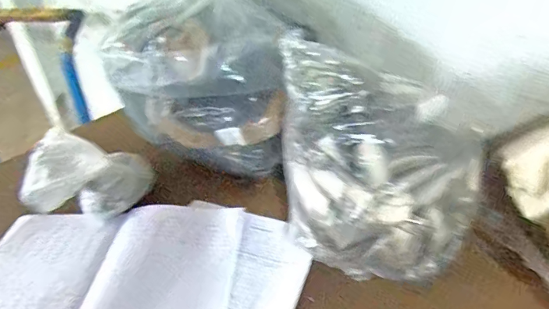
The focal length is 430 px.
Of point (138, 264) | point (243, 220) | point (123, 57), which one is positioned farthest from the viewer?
point (123, 57)

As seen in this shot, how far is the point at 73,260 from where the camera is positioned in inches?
22.18

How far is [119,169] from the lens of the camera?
628mm

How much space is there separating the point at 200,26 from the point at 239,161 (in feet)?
0.66

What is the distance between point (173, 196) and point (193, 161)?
6.0 centimetres

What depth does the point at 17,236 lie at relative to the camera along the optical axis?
2.006 ft

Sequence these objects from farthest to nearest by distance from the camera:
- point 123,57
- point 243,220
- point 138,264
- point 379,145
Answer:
point 123,57 → point 243,220 → point 138,264 → point 379,145

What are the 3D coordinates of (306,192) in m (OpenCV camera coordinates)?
(0.038, 0.045, 0.517)

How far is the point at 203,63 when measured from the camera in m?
0.60

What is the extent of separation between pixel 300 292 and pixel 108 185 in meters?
0.31

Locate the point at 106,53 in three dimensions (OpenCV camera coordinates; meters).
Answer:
(-0.266, -0.159, 0.688)

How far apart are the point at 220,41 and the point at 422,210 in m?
0.35

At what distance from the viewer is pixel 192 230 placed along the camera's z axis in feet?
1.95

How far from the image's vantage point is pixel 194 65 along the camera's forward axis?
0.61 metres

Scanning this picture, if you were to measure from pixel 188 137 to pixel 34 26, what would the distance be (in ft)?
3.10

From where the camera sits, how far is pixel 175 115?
25.65 inches

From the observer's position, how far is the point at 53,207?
64.7cm

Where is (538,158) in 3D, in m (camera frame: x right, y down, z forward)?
(0.289, 0.005, 0.477)

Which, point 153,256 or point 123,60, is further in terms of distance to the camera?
point 123,60

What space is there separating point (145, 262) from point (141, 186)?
0.13 meters

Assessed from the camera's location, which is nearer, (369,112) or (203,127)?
(369,112)

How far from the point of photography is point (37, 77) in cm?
172.3
